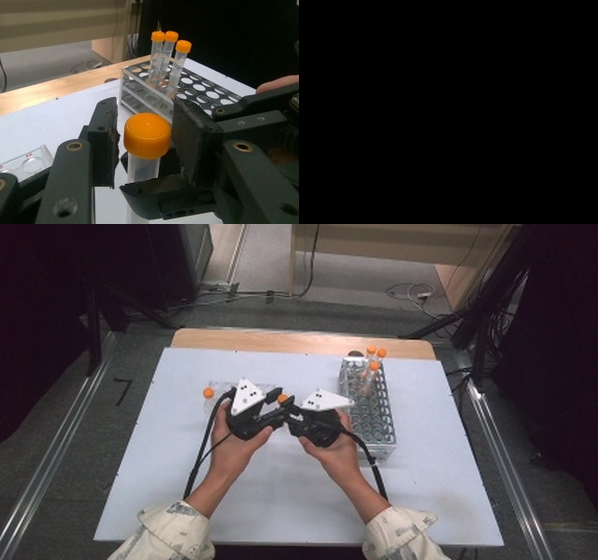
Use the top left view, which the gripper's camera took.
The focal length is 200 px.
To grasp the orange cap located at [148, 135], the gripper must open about 21 millimeters.
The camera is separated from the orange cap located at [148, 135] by 89 millimeters.
